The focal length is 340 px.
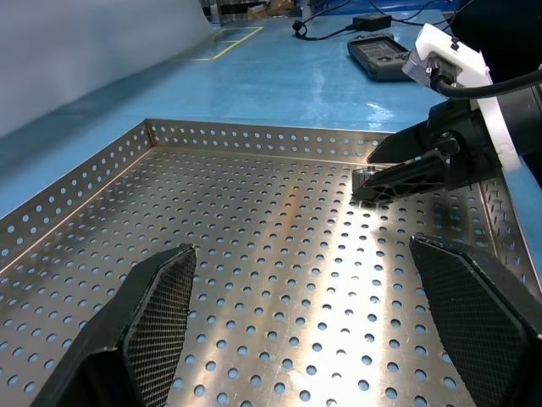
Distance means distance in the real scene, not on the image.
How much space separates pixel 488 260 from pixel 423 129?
207 mm

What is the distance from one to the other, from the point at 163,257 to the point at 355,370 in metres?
0.148

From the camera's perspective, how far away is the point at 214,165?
0.372 metres

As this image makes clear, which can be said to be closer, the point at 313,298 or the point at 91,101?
the point at 313,298

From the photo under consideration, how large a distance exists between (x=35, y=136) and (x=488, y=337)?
619 millimetres

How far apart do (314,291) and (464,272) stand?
0.529ft

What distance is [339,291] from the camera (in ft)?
0.751

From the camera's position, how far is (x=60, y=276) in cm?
25.6

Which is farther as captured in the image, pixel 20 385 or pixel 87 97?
pixel 87 97

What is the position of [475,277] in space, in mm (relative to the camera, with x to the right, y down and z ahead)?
(44, 15, 72)

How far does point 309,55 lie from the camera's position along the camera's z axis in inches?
28.54

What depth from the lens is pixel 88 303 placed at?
0.234 meters

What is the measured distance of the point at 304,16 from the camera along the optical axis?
104.2 centimetres

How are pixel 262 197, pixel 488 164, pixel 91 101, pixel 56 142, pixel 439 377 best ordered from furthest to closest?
pixel 91 101 > pixel 56 142 > pixel 262 197 > pixel 488 164 > pixel 439 377

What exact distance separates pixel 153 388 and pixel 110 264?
0.219m

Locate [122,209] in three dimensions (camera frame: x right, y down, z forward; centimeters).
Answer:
(-14.4, 0.3, 31.9)

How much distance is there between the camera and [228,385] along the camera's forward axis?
0.607 feet

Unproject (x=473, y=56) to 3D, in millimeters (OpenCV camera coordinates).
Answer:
(129, -96, 209)

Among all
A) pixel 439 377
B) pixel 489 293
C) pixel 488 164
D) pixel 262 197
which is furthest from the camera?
pixel 262 197

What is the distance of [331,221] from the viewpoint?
285 millimetres

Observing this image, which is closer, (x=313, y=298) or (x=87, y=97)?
(x=313, y=298)

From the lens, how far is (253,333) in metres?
0.209

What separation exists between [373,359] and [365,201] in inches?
5.67
